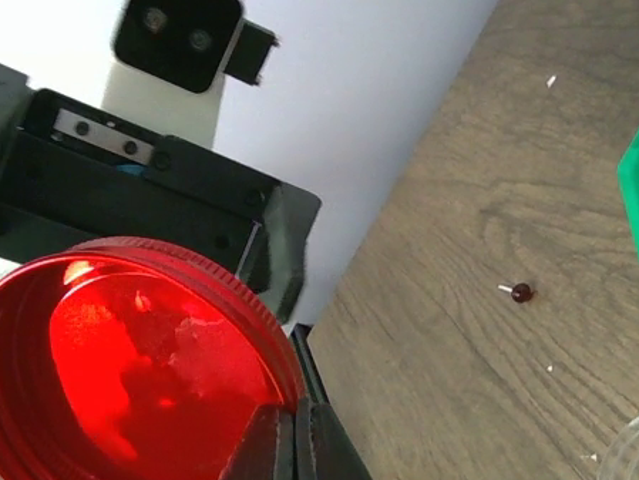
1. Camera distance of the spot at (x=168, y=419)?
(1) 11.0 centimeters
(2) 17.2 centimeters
1
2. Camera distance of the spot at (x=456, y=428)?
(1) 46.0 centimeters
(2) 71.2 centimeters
1
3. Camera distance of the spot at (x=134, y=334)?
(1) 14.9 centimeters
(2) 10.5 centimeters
2
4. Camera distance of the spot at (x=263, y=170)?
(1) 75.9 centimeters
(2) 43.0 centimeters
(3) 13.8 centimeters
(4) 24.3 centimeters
1
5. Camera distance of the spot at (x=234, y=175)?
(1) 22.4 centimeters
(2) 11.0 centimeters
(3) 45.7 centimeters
1
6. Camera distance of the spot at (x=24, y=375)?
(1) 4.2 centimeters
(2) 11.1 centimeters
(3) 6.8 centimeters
2
